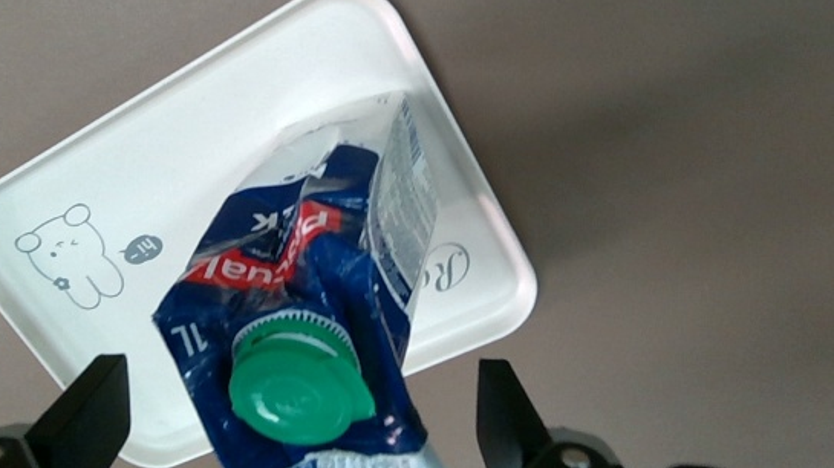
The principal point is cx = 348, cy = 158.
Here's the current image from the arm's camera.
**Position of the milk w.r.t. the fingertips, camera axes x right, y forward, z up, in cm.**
(0.3, -2.5, 2.4)

